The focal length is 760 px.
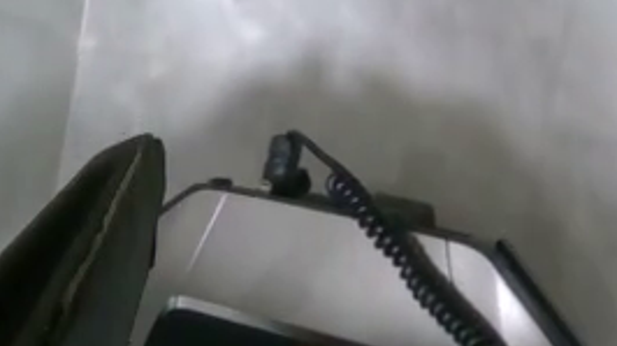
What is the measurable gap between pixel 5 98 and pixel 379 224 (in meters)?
0.524

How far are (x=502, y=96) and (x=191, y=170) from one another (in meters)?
0.347

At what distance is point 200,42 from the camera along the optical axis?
2.679 feet

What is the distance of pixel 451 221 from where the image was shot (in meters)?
0.727

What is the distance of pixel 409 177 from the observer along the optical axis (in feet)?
2.426

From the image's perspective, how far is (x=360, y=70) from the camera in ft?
2.449

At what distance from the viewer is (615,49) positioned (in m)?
0.647

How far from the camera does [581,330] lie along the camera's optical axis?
68.4 centimetres

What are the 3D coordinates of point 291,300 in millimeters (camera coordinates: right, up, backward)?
(-11, -93, -558)

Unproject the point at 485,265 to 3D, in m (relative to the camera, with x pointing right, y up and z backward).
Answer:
(0.121, -0.063, -0.505)

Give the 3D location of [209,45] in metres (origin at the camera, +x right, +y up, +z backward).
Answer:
(-0.100, 0.134, -0.812)

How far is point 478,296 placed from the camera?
50.5 centimetres

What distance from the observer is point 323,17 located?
29.82 inches

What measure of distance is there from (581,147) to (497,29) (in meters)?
0.134

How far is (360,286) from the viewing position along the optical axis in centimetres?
53.4

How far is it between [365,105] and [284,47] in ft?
0.342
